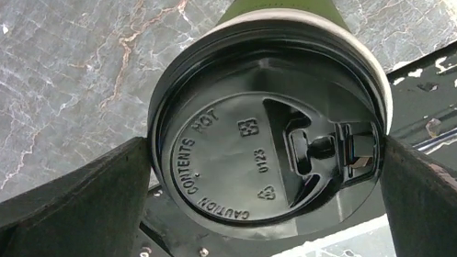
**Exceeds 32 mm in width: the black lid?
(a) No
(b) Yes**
b

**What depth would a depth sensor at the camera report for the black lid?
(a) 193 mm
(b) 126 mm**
b

